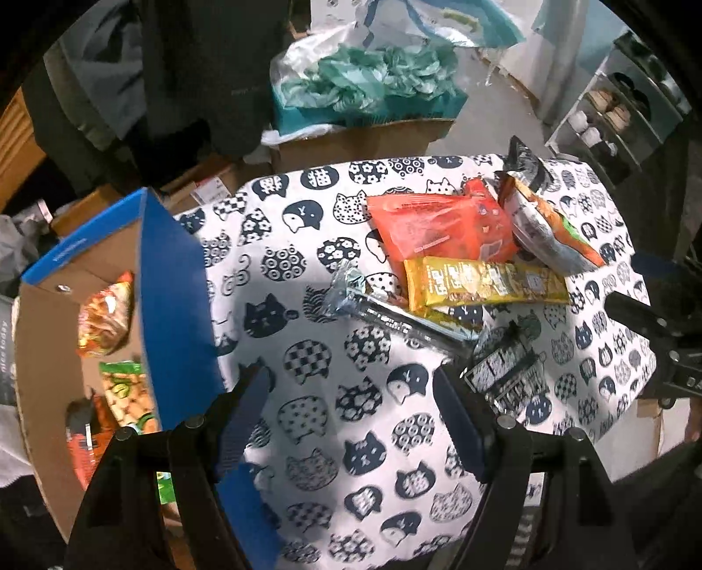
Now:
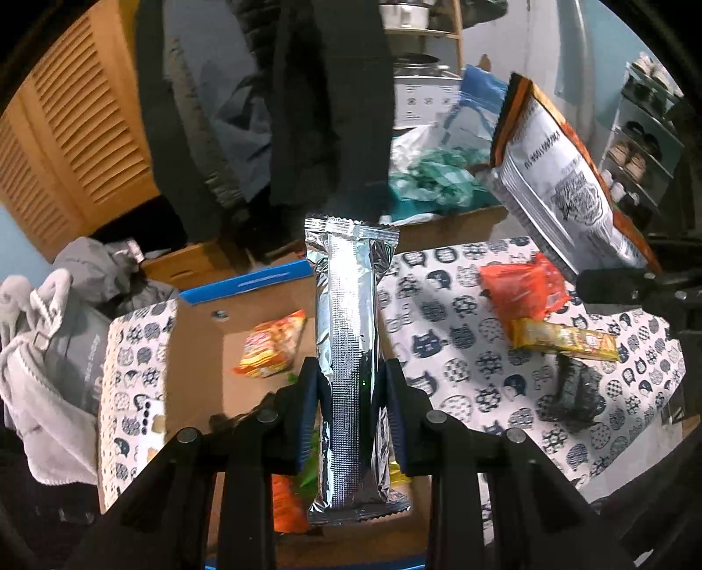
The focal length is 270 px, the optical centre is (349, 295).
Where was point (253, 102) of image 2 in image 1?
[124, 30]
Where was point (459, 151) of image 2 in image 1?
[382, 52]
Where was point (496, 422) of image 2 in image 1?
[371, 435]
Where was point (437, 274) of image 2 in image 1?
[302, 207]
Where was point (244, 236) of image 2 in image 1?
[143, 172]
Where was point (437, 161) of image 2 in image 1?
[340, 60]
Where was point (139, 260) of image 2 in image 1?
[49, 220]
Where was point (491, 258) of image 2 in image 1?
[394, 182]
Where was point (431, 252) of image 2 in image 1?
[298, 175]
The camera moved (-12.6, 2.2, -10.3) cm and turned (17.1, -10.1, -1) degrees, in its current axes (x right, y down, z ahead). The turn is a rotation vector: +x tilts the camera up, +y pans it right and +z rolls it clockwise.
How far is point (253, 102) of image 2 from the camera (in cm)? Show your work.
In image 1: (124, 30)
Lens distortion: too large to triangulate
Depth ≈ 41.3 cm
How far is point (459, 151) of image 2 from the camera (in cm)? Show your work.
In image 1: (382, 52)
Lens distortion: too large to triangulate
Depth ≈ 52.4 cm
